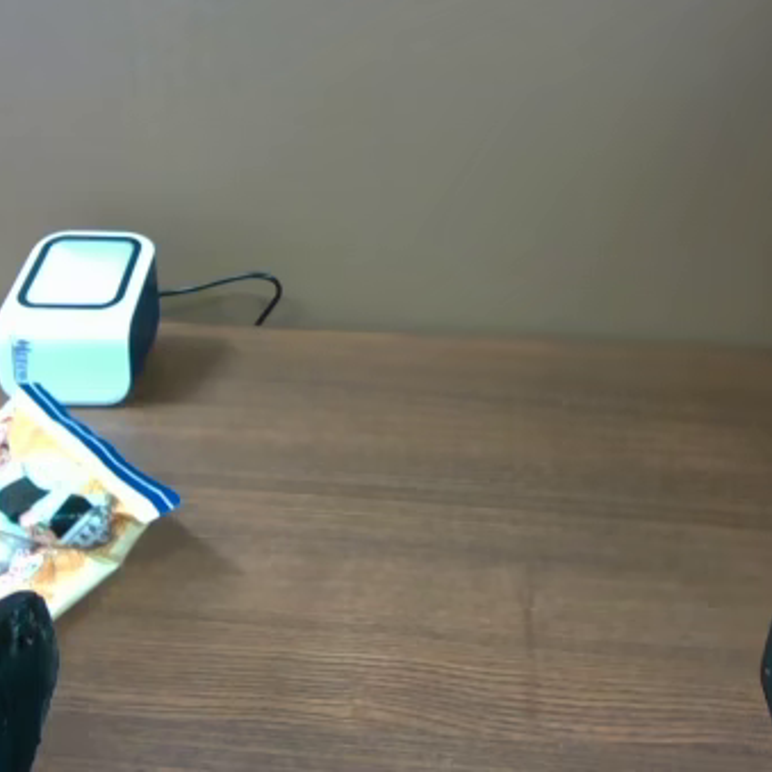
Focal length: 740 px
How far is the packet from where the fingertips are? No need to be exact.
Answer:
302 mm
